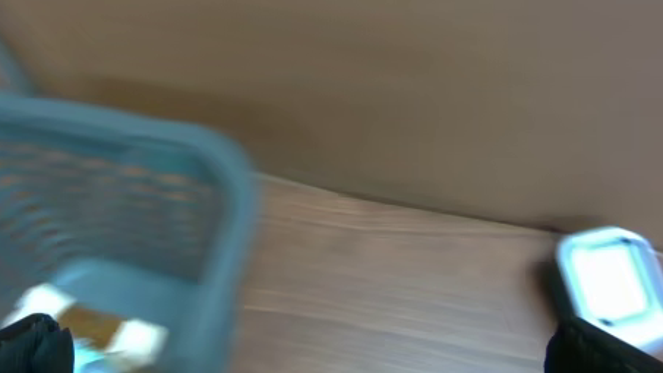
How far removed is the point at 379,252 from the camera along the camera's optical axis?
601 mm

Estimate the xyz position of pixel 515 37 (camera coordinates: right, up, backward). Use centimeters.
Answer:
(15.0, 12.3, -39.9)

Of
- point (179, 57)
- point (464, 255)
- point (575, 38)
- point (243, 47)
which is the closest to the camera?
point (575, 38)

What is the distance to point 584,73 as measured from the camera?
0.417 meters

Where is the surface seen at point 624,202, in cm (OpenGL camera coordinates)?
(32.1, -1.7, -54.9)

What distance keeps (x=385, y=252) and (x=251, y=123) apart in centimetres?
23.0

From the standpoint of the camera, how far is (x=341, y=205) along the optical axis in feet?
2.083

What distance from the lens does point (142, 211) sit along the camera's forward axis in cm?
41.7

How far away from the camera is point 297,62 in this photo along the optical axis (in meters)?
0.474

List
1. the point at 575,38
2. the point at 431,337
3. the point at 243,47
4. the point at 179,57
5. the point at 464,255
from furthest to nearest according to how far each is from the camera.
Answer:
the point at 464,255 > the point at 431,337 > the point at 179,57 > the point at 243,47 > the point at 575,38

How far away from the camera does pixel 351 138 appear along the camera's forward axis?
55.4 centimetres

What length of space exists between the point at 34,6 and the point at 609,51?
1.831 ft

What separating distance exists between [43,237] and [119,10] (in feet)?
0.822

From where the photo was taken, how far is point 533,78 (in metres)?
0.432

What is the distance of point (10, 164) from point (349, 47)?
1.050 feet

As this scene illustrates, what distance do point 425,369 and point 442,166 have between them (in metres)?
0.227

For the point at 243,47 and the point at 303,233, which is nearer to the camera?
the point at 243,47

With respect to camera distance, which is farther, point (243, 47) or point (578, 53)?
point (243, 47)

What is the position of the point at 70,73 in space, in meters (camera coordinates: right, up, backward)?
(-0.327, 0.141, -0.566)

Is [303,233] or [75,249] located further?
[303,233]

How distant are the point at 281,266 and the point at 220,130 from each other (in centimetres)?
18.8

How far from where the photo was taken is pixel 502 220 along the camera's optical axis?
630 millimetres

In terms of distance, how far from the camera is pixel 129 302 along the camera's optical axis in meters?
0.520
